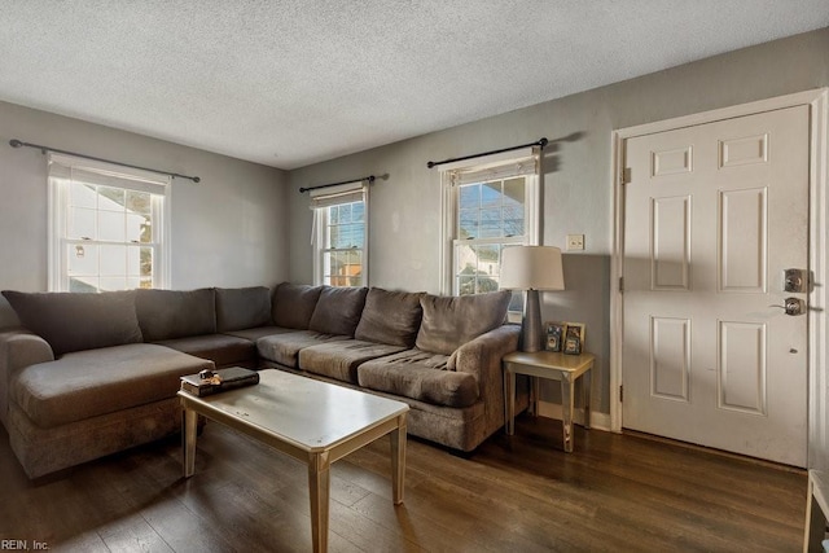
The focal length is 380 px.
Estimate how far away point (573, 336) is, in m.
2.674
